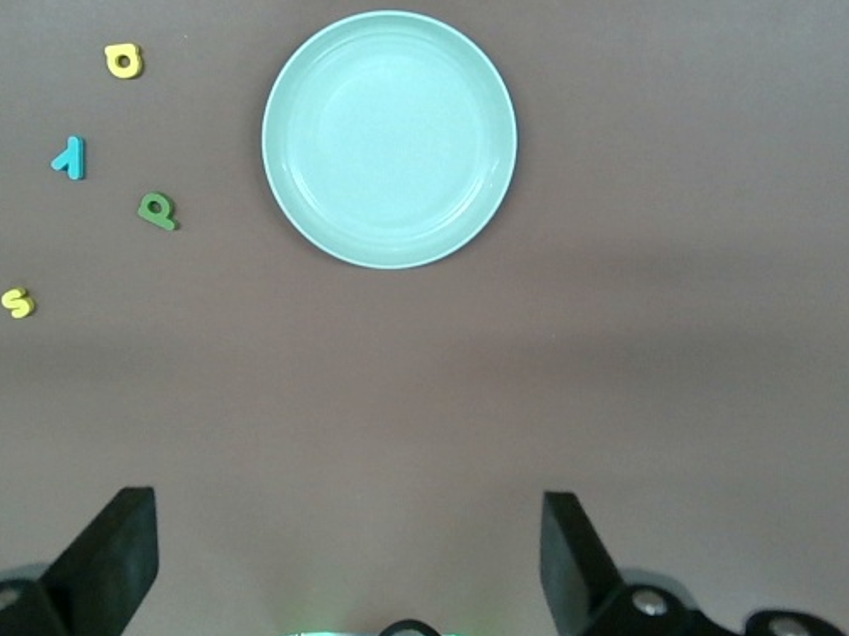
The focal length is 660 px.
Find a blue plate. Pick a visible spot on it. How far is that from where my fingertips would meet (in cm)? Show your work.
Where the fingertips would meet: at (355, 506), depth ≈ 16.4 cm
Blue plate: at (388, 122), depth ≈ 52.6 cm
Forward = object depth − fingertip depth = 52.6 − 16.4 = 36.2 cm
Right of the fingertips ≈ 0.3 cm
Down from the fingertips ≈ -17.7 cm
Total distance = √(forward² + right² + down²) = √(36.2² + 0.3² + (-17.7)²) = 40.3 cm
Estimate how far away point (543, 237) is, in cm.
55.7
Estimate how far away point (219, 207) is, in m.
0.548
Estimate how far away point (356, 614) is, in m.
0.659
